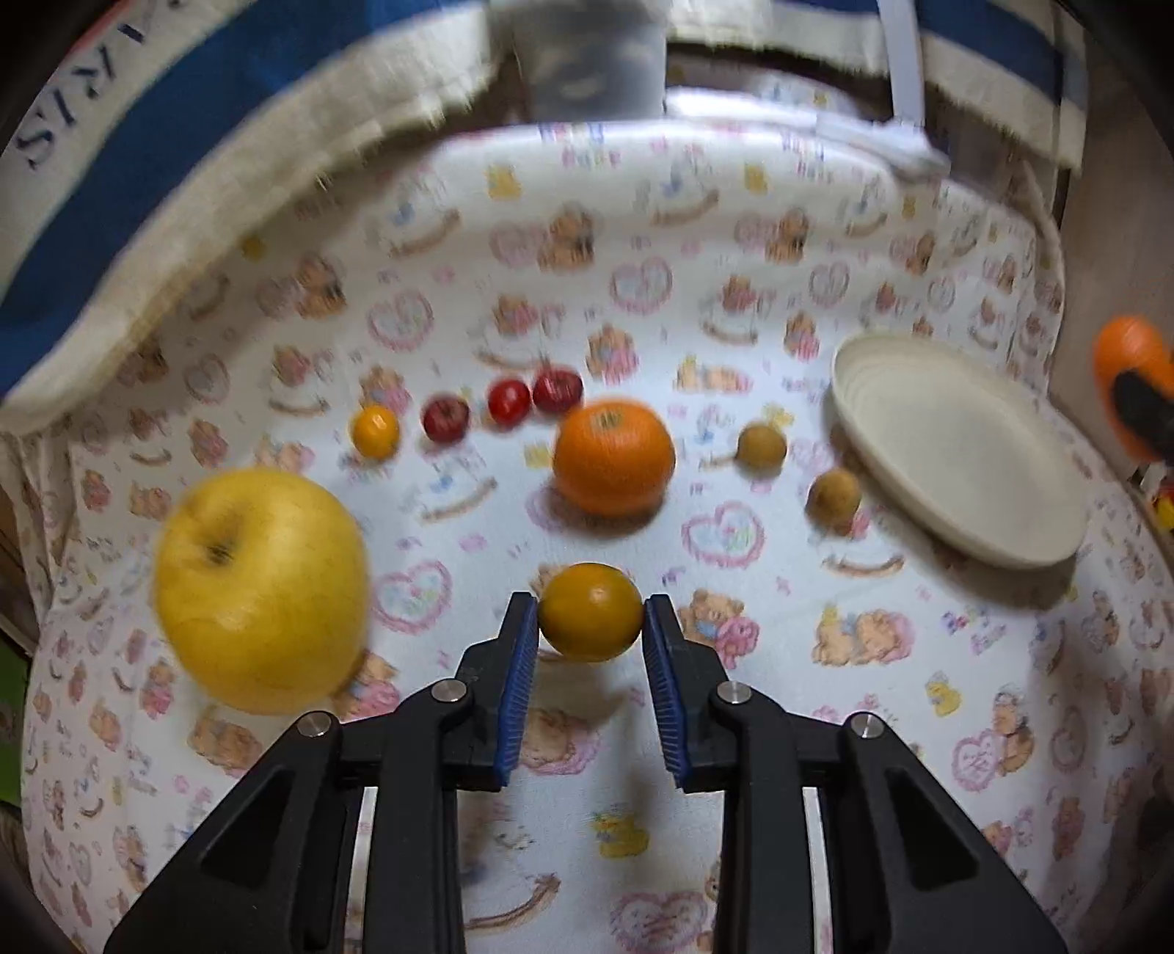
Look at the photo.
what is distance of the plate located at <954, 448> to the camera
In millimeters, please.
204 millimeters

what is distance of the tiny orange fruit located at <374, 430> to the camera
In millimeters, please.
212 millimeters

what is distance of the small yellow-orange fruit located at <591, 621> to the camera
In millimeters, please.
112 millimeters

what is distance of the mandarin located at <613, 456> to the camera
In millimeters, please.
170 millimeters

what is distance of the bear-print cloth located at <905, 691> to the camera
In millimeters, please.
127 millimeters

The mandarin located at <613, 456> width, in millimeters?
50 millimeters

